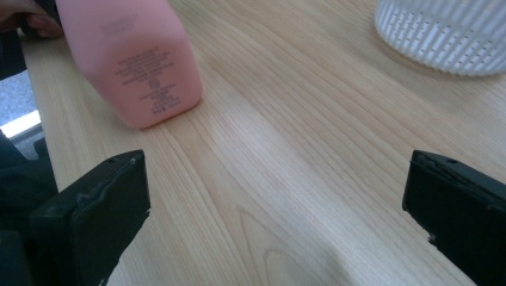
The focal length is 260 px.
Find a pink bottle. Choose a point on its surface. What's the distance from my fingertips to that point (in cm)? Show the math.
Where the fingertips would meet: at (272, 157), depth ≈ 11.2 cm
Pink bottle: at (134, 59), depth ≈ 15.7 cm
Ahead = object depth - fingertip depth = 15.7 - 11.2 = 4.5 cm
Right of the fingertips ≈ -8.1 cm
Down from the fingertips ≈ -5.7 cm
Total distance = √(ahead² + right² + down²) = √(4.5² + (-8.1)² + (-5.7)²) = 10.9 cm
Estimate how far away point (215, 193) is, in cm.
17.4
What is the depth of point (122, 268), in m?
0.153
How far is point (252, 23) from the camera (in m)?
0.277
